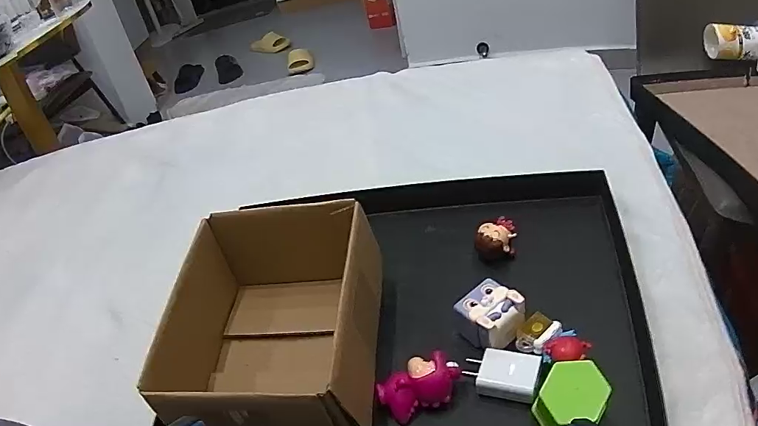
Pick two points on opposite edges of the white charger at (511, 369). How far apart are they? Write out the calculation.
Real size ~ 3.8 cm
Edge pixels: (506, 399), (515, 351)
Size in pixels = sqrt((515 - 506)**2 + (399 - 351)**2) = 49 px
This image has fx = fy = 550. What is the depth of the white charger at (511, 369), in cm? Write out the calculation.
Distance from the camera = focal length * real size / size in pixels = 550 * 3.8 / 49 = 42.7 cm
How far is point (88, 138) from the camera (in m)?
1.32
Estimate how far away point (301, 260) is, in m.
0.51
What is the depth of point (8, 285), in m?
0.68
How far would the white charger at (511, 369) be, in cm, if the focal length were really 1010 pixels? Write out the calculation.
Distance from the camera = focal length * real size / size in pixels = 1010 * 3.8 / 49 = 78.3 cm
